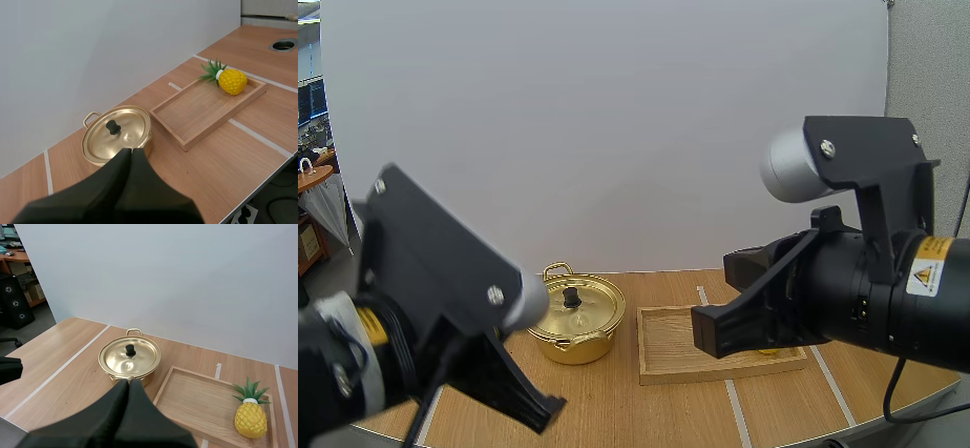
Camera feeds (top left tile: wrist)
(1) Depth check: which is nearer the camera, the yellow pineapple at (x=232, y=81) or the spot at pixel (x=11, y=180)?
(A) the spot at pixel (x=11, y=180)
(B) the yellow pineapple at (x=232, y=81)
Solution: B
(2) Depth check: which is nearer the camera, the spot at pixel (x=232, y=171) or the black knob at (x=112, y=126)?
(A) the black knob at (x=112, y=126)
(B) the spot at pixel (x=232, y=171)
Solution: B
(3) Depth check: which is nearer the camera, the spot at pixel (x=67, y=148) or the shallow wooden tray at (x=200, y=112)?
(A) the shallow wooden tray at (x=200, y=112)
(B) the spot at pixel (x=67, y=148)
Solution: A
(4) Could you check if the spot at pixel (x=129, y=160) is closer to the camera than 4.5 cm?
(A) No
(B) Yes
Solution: A
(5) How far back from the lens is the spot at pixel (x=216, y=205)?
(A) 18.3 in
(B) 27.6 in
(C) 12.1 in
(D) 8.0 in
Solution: C
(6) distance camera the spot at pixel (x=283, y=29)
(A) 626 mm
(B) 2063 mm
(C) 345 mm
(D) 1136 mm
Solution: A
